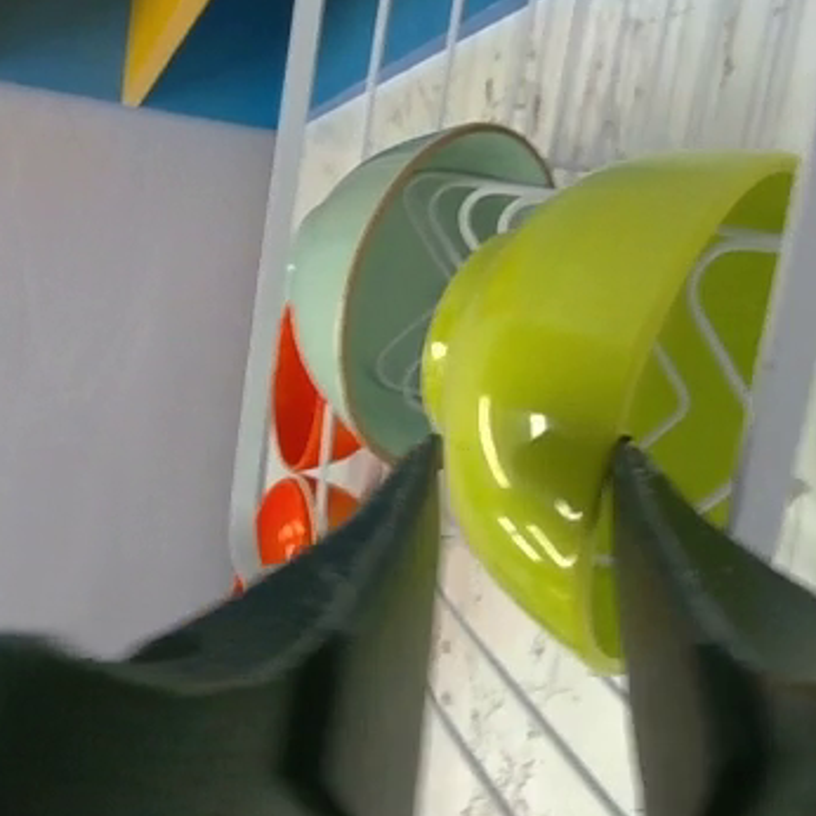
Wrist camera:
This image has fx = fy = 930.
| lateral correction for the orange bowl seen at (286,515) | left |
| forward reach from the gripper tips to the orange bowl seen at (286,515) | 19 centimeters |
